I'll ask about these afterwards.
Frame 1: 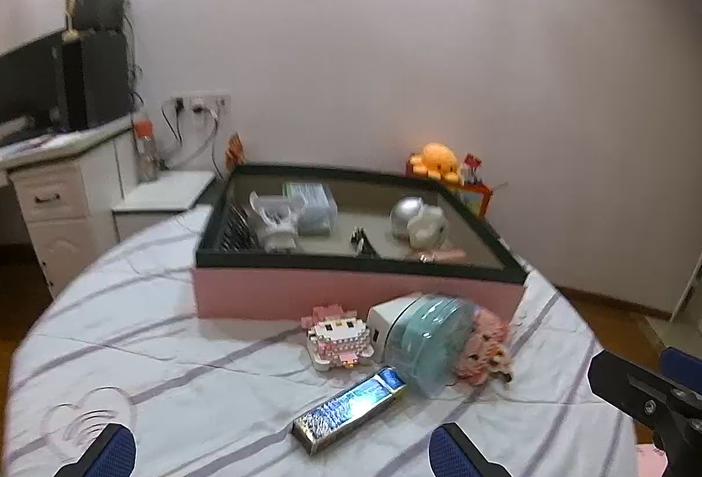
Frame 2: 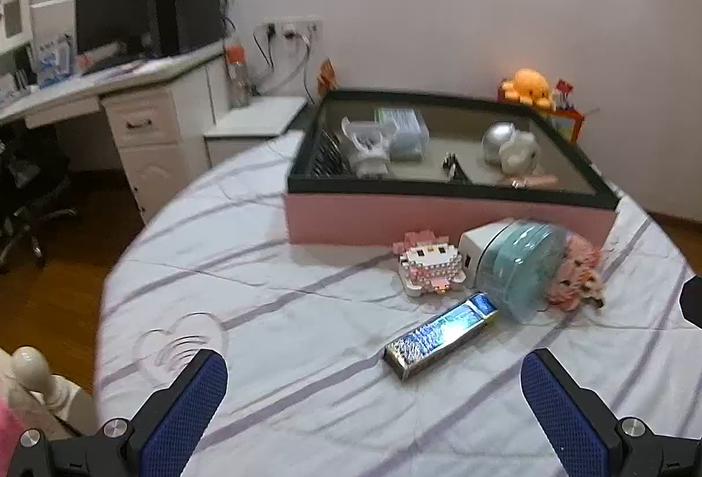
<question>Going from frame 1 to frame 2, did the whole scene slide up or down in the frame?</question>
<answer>Up.</answer>
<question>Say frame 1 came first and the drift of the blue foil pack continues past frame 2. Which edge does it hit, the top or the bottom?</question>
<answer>The top.</answer>
